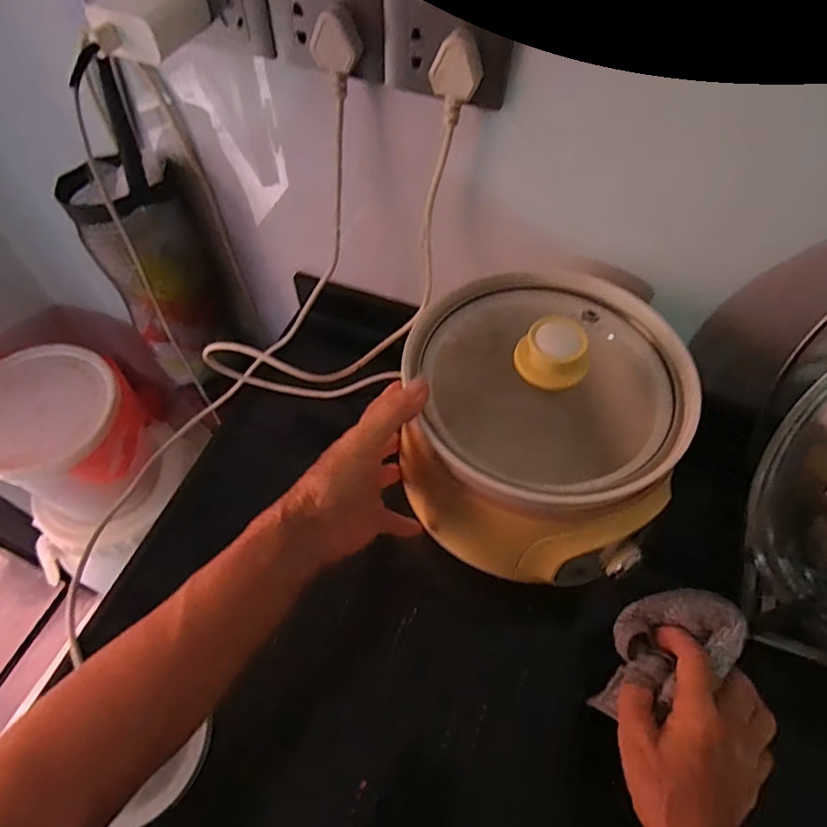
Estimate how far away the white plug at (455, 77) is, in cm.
35.8
